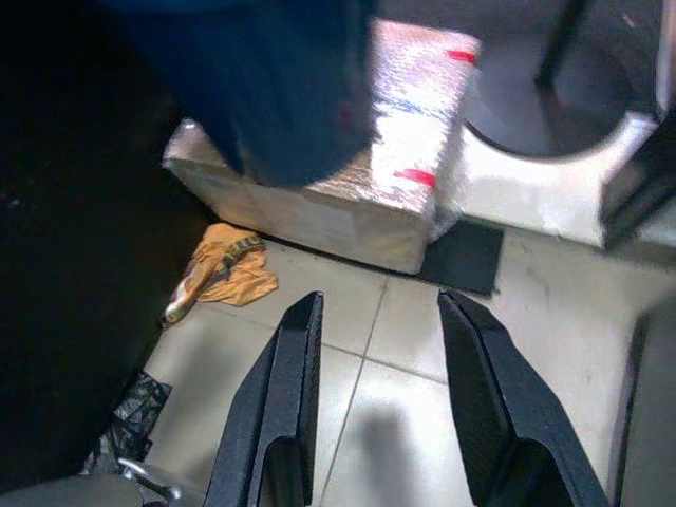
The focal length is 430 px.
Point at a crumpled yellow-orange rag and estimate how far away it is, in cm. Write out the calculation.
Pixel: (223, 270)
Endpoints: (204, 232), (222, 302)
Span in the image = √((222 - 204)² + (302 - 232)²) = 72 px
True span ≈ 13.6 cm
Distance = focal length · true span / span in the image = 430 · 13.6 / 72 = 81.2 cm
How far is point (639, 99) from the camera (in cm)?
82.1
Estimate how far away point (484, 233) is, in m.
0.780
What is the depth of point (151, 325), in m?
0.739
